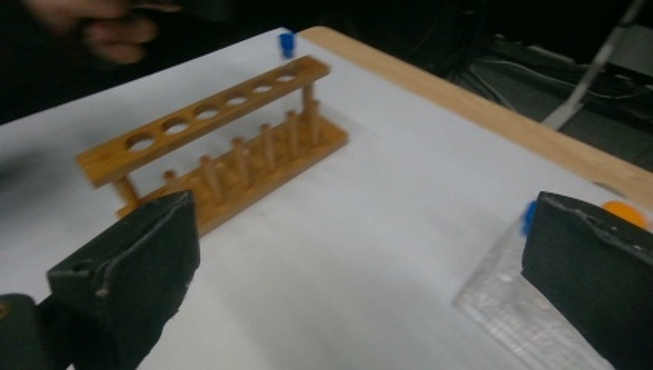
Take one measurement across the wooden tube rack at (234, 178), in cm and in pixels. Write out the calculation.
Real size ≈ 19.2 cm
Edges: (125, 200), (320, 115)
Size in pixels = √((320 − 125)² + (200 − 115)²) = 213 px
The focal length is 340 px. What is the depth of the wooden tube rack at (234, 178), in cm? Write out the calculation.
Depth = focal length × real size / size in pixels = 340 × 19.2 / 213 = 30.6 cm
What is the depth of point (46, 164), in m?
0.365
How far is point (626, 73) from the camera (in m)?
1.610
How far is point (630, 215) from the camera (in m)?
0.174
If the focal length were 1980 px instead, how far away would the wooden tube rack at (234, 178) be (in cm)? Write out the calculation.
Depth = focal length × real size / size in pixels = 1980 × 19.2 / 213 = 178.5 cm
